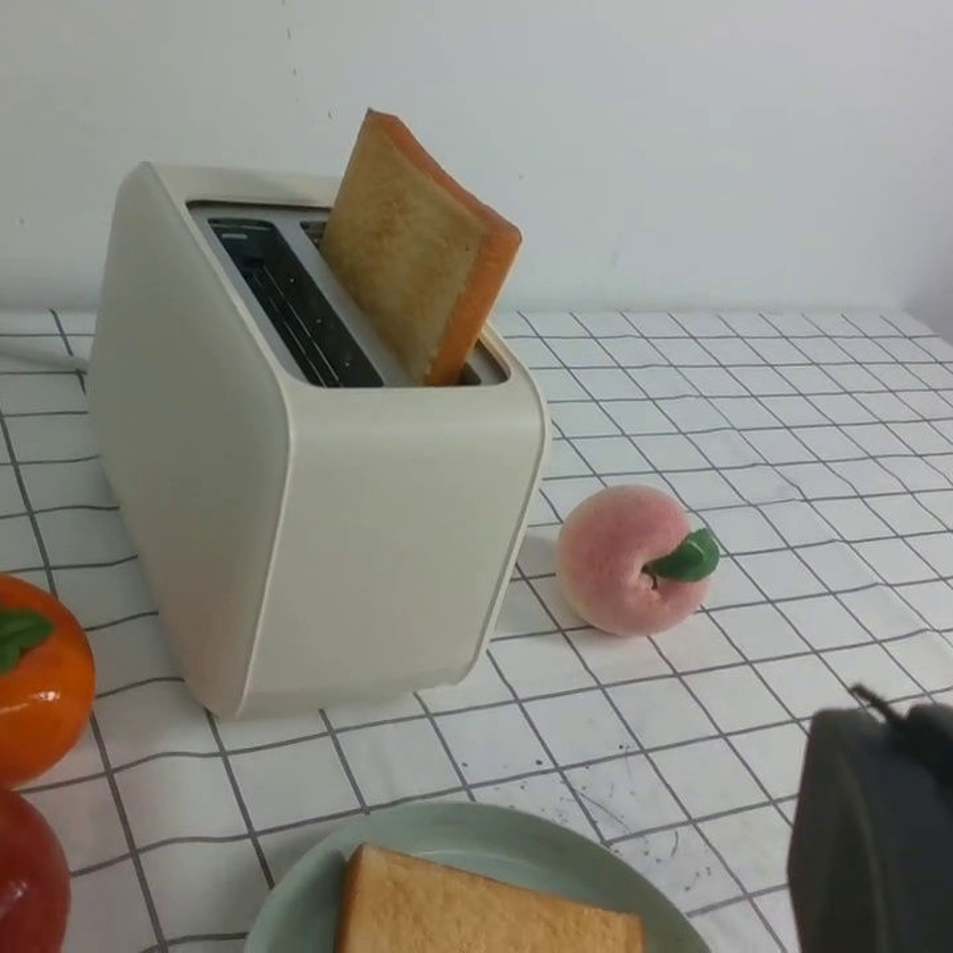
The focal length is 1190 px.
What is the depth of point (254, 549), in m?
0.419
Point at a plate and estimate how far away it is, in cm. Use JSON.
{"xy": [498, 842], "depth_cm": 46.5}
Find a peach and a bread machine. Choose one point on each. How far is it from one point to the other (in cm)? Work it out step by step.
Peach: pixel (633, 564), depth ≈ 57.1 cm
Bread machine: pixel (322, 481), depth ≈ 40.8 cm
Gap across the image ≈ 14.1 cm
Depth gap = 57.1 - 40.8 = 16.3 cm
Straight-line distance = √(gap across the image² + depth gap²) = √(14.1² + 16.3²) = 21.6 cm
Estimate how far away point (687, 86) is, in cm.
83.0
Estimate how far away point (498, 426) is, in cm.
43.8
